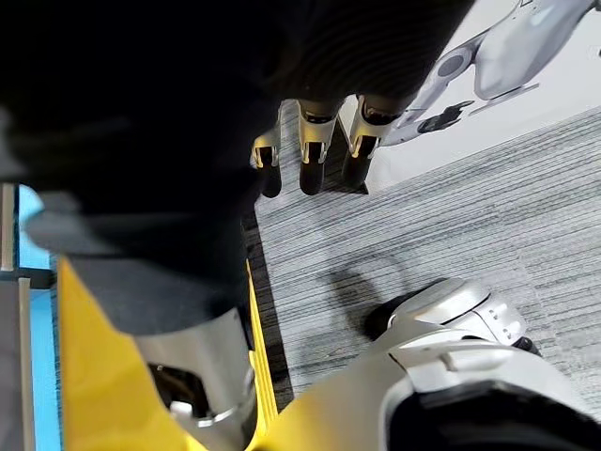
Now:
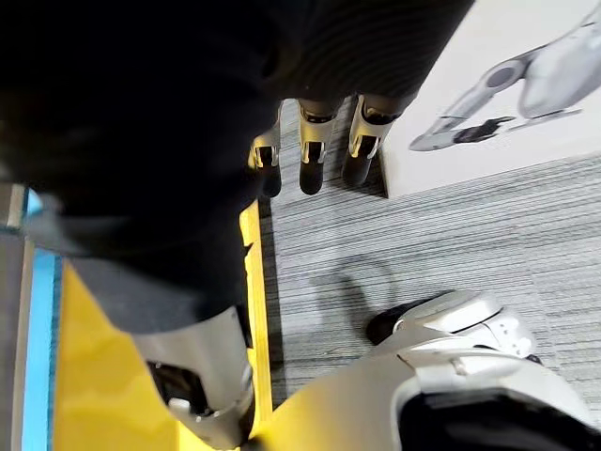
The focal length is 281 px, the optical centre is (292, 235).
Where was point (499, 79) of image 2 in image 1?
[449, 68]
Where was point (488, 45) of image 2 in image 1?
hidden
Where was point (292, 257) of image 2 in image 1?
[283, 265]
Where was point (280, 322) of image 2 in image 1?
[278, 331]
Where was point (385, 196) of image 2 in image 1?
[365, 193]
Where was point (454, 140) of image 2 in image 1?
[419, 131]
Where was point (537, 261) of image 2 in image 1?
[519, 236]
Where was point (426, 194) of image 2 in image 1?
[404, 184]
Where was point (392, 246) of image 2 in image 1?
[378, 240]
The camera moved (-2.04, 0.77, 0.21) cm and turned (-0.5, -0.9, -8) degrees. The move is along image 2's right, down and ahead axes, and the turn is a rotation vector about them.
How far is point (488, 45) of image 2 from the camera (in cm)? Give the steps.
Same point in image 1: hidden, so can't triangulate
Estimated depth ~ 23.7 cm
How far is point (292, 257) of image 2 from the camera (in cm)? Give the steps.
Same point in image 1: (283, 265)
Lens distortion: small
With the camera's turn undone = (283, 265) rotated by (0.5, 0.9, 8) degrees = (283, 261)
Disparity in x = 283 - 292 = -9 px, too small to triangulate
Estimated depth ~ 62.5 cm
